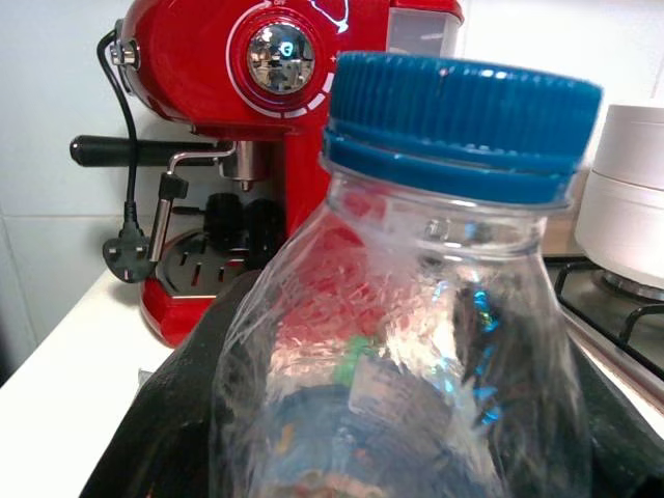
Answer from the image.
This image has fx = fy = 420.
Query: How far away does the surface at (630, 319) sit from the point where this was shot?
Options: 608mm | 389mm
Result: 389mm
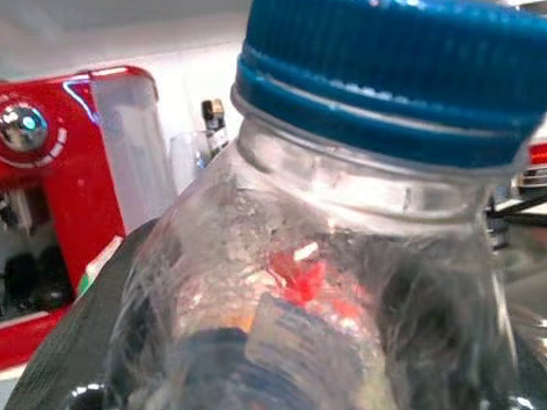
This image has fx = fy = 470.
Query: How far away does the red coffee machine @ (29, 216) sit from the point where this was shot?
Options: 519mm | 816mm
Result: 519mm
